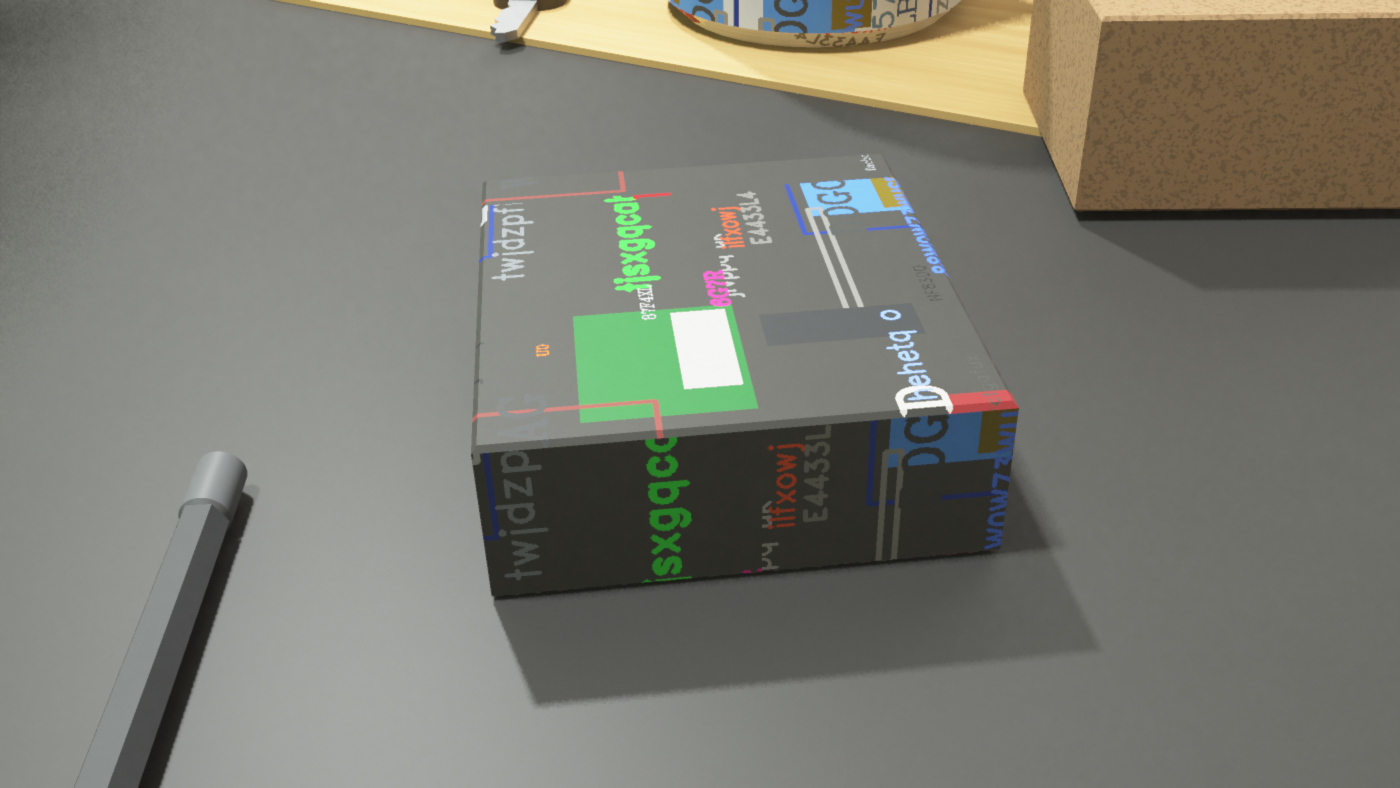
the box at (725,378) distance to camera ... 7.6 inches
viewer distance to the surface at (1273,773) ... 6.6 inches
the surface at (630,270) compared to the surface at (1180,283), nearer ... the surface at (630,270)
the surface at (1271,81) range from camera ... 10.6 inches
